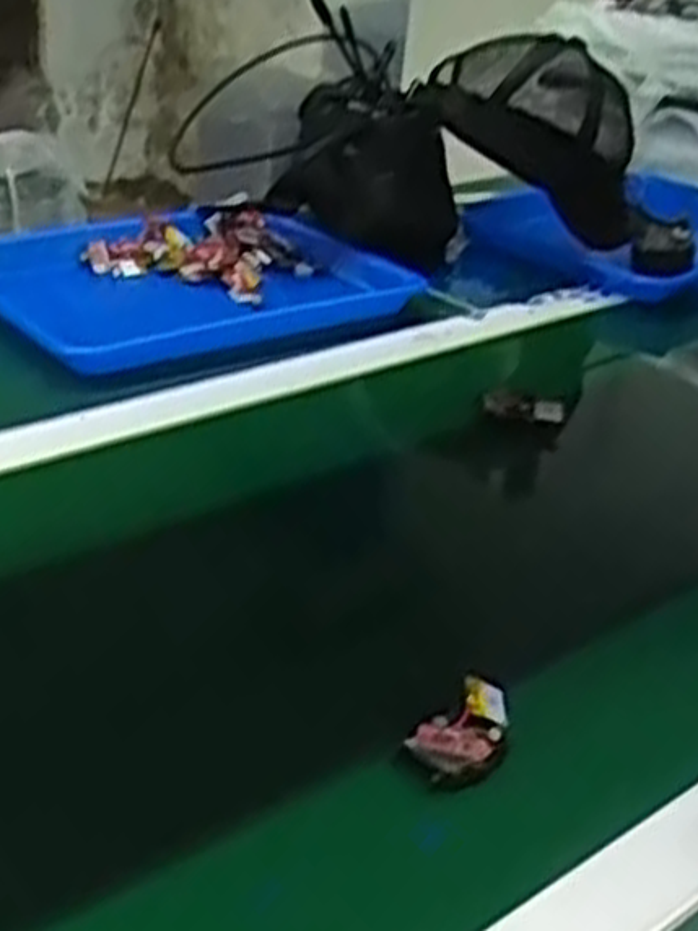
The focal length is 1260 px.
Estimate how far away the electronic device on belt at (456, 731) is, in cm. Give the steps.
Opposite edges: (504, 691), (427, 771)
True size ~ 4.9 cm
Size in pixels = sqrt((504 - 427)**2 + (771 - 691)**2) = 111 px
Depth = focal length * true size / size in pixels = 1260 * 4.9 / 111 = 55.6 cm
